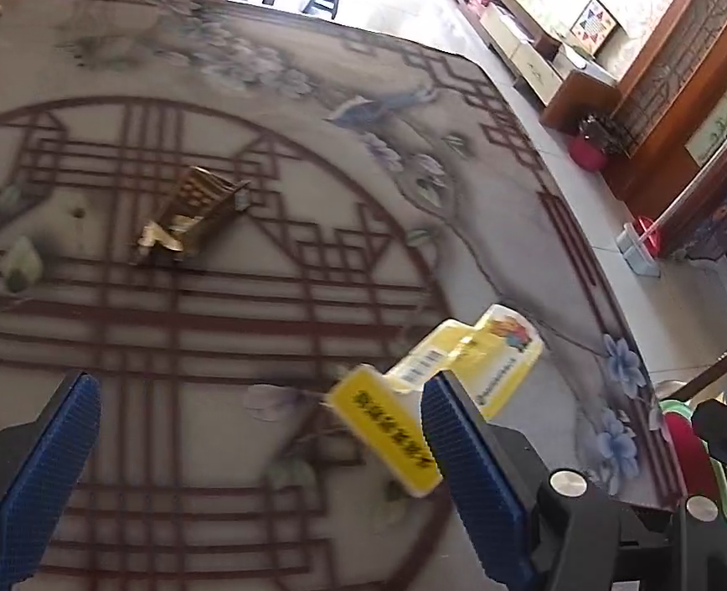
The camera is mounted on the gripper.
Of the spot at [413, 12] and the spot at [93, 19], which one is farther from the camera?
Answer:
the spot at [413, 12]
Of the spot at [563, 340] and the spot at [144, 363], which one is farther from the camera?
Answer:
the spot at [563, 340]
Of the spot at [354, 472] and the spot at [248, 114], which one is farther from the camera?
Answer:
the spot at [248, 114]
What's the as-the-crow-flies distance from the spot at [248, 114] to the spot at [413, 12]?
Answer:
292.8 cm
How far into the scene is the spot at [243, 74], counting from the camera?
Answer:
45.9 cm
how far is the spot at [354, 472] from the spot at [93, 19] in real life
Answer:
49.3 cm
